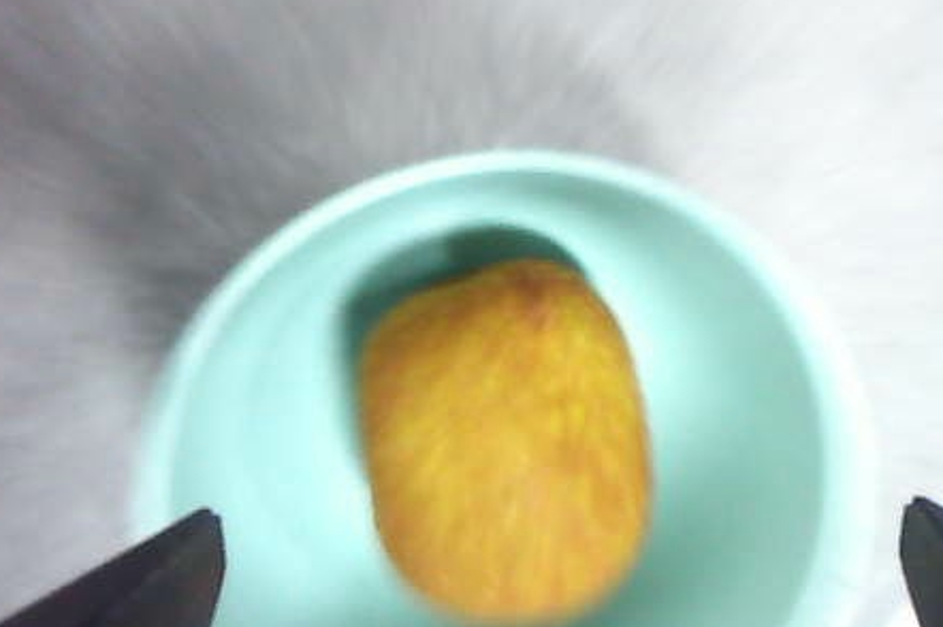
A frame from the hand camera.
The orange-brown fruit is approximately 0.053 m in width.
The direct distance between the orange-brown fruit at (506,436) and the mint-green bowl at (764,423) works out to 0.050 m.
